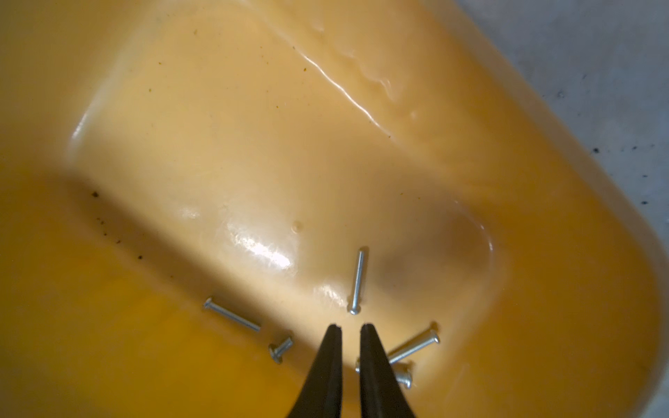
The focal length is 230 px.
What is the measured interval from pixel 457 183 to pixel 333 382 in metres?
0.10

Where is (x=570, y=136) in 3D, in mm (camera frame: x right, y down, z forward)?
(127, -36, 128)

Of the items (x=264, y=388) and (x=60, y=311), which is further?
(x=264, y=388)

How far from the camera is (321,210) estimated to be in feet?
0.41

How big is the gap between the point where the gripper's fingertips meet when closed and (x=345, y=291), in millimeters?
37

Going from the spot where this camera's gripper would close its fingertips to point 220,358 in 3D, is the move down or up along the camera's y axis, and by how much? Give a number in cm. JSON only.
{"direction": "down", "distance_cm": 2.1}

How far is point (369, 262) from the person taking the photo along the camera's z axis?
0.425 ft

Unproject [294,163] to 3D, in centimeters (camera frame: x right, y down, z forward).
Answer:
(-2.2, -2.0, 12.0)

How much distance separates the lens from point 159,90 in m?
0.11

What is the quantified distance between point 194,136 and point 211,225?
4.3 cm

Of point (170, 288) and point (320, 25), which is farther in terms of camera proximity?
point (170, 288)

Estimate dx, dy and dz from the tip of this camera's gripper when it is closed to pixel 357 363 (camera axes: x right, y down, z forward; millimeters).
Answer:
(11, 35, 42)

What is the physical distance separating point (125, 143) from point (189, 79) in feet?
0.14

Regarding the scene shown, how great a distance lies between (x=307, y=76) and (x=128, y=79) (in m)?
0.08

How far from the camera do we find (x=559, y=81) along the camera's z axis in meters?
0.12

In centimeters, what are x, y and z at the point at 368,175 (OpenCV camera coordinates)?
(1.6, -1.5, 12.2)

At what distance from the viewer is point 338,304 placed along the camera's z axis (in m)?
0.13

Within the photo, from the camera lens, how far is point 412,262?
0.13 meters

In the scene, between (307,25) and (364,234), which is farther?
(364,234)

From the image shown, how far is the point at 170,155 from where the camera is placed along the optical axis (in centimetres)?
11.8

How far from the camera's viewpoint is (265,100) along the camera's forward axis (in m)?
0.12

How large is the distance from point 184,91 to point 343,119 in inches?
3.07

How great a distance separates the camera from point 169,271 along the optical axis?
0.12m

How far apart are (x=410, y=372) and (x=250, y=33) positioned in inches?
7.49

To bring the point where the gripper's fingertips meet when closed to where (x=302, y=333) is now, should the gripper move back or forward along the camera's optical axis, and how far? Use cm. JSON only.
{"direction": "forward", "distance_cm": 4.0}
